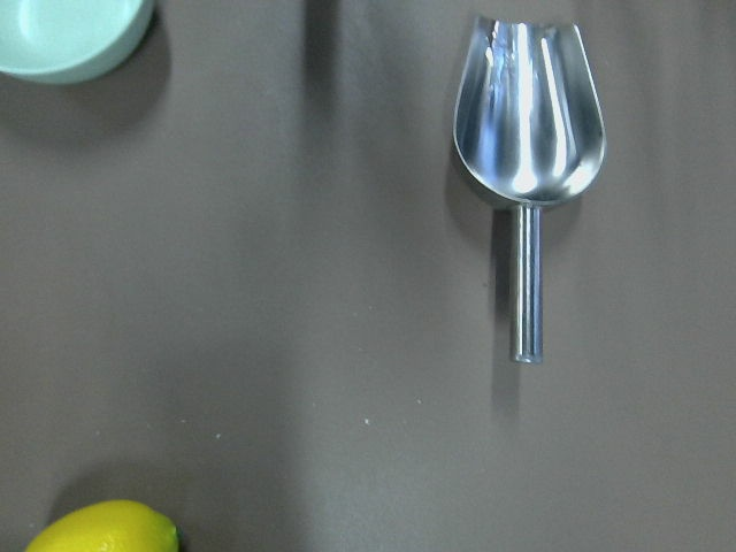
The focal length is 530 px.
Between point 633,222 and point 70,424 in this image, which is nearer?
point 70,424

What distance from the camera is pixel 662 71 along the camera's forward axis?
384 mm

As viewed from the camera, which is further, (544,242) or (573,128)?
(544,242)

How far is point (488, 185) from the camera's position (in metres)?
0.326

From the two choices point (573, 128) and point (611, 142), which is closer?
point (573, 128)

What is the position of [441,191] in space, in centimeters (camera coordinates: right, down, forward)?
(5.0, -5.8, 37.0)

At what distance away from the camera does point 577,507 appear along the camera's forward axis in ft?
1.162

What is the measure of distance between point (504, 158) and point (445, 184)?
44mm

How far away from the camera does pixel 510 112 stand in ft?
1.159

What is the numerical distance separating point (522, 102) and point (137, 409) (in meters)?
0.325

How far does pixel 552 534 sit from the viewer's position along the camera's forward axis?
35.2 cm

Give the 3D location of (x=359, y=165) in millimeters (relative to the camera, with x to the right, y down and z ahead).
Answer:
(-7, -76, 369)

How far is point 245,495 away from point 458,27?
1.160 ft

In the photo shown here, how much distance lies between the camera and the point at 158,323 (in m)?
0.353

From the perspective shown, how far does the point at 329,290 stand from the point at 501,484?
0.568ft

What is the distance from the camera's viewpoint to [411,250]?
365 millimetres

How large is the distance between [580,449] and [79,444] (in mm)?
330

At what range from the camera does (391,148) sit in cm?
37.1

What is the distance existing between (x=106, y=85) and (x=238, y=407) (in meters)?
0.238

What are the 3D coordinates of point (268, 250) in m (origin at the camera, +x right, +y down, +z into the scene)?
(-0.068, -0.016, 0.361)

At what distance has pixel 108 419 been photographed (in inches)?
13.63
